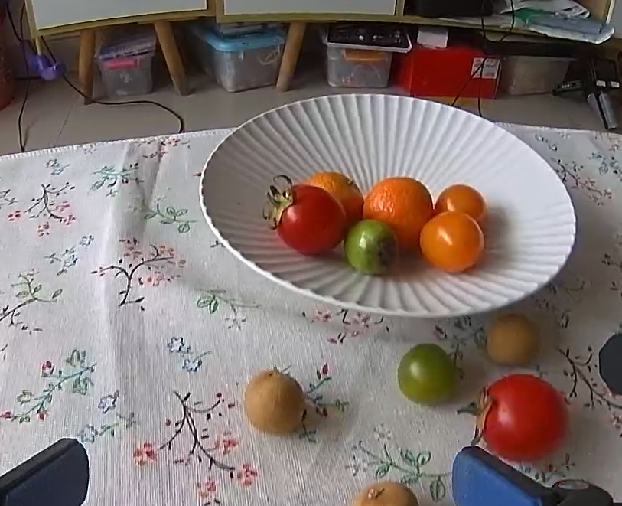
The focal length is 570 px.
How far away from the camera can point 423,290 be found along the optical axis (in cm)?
26.7

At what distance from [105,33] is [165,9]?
16.4 centimetres

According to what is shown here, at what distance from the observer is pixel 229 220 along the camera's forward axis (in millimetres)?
287

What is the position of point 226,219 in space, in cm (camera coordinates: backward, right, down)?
(-28.6, -4.3, -1.7)

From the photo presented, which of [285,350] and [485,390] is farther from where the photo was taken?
[285,350]

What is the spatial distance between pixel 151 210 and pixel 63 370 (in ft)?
0.418

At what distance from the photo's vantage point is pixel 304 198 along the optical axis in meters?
0.275

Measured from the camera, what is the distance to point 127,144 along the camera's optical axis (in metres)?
0.402

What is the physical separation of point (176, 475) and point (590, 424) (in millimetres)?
193

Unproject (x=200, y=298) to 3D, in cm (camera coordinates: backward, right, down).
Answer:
(-28.4, -5.6, 2.2)

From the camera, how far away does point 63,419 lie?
23.2 cm

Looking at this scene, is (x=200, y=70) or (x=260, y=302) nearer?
(x=260, y=302)

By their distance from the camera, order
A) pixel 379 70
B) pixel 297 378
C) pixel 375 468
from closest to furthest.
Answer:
pixel 375 468 → pixel 297 378 → pixel 379 70

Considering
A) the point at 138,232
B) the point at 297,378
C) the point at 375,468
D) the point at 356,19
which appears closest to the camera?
the point at 375,468

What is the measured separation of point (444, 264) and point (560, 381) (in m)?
0.084

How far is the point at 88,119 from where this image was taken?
1111 millimetres

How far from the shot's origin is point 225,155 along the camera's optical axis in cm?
32.9

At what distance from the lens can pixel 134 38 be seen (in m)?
1.130

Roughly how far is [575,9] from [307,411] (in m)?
1.267

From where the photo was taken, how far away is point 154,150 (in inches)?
15.74

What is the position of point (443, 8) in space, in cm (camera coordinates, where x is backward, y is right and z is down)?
(-111.1, 28.3, -52.1)

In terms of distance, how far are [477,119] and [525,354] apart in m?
0.176
